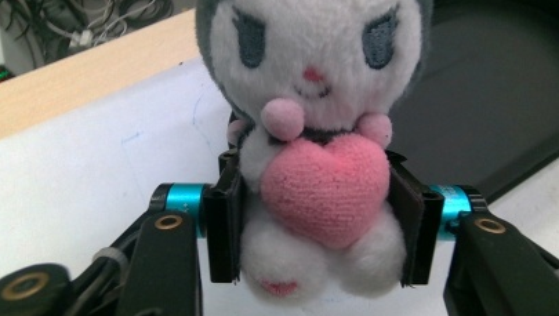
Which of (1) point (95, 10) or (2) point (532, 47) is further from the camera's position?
(1) point (95, 10)

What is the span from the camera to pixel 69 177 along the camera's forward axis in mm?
199

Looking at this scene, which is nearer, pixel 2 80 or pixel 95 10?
pixel 2 80

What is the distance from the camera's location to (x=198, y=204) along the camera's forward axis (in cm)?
8.1

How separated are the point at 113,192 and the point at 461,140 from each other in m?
0.23

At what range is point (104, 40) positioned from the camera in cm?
115.7

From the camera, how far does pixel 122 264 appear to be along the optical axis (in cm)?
6.7

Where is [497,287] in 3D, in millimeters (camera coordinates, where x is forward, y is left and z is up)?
(52, -39, -23)

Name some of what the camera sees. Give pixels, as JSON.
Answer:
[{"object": "plush", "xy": [312, 164]}]

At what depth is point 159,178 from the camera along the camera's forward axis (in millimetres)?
196

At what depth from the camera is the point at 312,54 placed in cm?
5.2

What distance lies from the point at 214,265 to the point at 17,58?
1.35 metres

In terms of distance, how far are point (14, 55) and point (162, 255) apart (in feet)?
4.42

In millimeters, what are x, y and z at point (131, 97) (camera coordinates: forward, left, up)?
(227, 112, 46)

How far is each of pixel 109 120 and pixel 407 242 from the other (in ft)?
0.72

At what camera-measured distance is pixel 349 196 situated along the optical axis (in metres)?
0.05

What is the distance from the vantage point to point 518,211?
0.589ft

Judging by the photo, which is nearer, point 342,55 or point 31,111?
point 342,55
